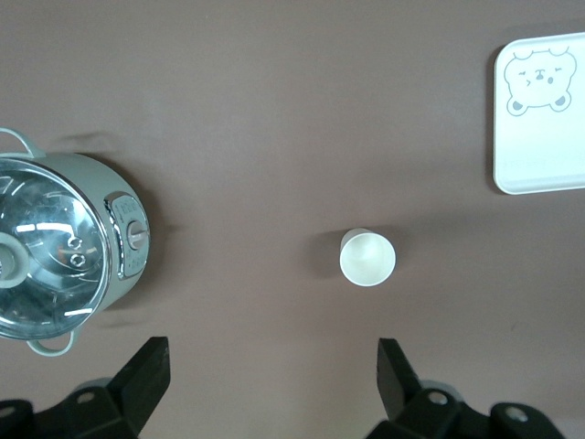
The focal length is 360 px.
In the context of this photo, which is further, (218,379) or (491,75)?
(218,379)

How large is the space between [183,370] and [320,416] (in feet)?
0.852

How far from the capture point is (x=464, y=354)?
0.607m

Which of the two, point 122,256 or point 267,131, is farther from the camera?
point 267,131

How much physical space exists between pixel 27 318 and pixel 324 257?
43.5 cm

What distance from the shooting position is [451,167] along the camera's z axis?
1.794 feet

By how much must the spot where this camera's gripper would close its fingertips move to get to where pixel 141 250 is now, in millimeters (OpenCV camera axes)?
(-210, -24, 341)

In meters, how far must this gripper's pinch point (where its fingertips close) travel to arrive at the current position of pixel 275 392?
0.525

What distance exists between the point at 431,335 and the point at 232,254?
36.4 cm

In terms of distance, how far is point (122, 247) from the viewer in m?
0.466

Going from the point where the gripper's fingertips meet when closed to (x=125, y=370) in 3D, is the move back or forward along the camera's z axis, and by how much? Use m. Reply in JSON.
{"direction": "back", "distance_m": 0.041}

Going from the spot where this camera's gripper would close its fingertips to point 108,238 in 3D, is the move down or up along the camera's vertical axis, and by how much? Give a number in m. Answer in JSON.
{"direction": "up", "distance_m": 0.043}

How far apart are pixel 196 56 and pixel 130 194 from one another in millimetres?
227

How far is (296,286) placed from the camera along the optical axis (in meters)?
0.590

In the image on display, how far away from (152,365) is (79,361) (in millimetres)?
624

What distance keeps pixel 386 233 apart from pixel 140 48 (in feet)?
1.540

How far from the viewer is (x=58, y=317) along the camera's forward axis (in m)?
0.493

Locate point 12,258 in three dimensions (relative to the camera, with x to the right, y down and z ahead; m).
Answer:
(-0.332, 0.041, 0.411)

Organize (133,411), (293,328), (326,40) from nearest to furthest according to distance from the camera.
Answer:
(133,411) < (326,40) < (293,328)

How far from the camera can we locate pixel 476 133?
53.6cm

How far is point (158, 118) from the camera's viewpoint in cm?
54.1

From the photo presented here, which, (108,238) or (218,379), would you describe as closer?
(108,238)

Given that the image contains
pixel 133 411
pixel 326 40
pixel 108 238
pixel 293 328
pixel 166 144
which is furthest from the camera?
pixel 293 328

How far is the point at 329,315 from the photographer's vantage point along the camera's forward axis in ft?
1.964

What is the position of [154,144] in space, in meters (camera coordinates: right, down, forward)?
(-0.220, -0.123, 0.549)

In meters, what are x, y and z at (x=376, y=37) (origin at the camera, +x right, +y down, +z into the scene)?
(0.118, -0.270, 0.513)

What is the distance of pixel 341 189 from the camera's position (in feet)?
1.828
